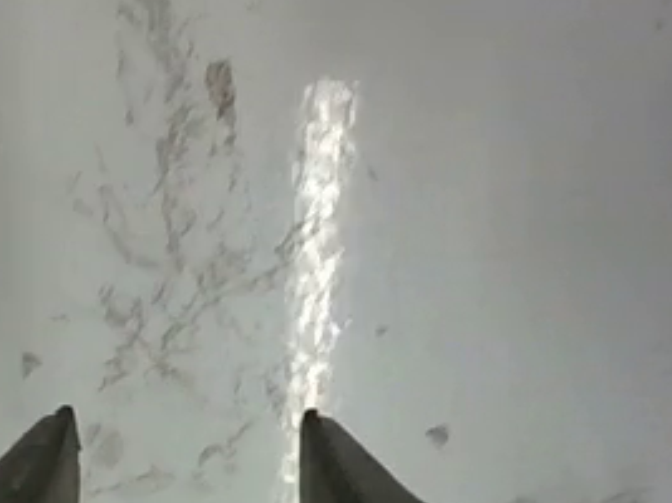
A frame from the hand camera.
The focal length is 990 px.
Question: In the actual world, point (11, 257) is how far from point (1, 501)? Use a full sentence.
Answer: Measured point to point, point (11, 257) and point (1, 501) are 17.6 centimeters apart.

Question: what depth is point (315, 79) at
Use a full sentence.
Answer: From the viewpoint of this photo, point (315, 79) is 22.6 centimeters away.

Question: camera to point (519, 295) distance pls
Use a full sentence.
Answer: The distance from the camera to point (519, 295) comes out to 22.0 centimeters.

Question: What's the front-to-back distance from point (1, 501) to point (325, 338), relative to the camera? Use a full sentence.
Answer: Point (325, 338) sits deeper in the scene than point (1, 501), by 13.5 centimeters.

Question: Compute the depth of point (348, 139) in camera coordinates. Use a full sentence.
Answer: The range from the camera to point (348, 139) is 22.6 centimeters.

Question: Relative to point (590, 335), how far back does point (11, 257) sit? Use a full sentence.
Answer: The depth gap between point (590, 335) and the farther point (11, 257) is 5.2 centimeters.

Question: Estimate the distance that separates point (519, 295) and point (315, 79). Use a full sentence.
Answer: The distance of point (519, 295) from point (315, 79) is about 6.6 centimeters.

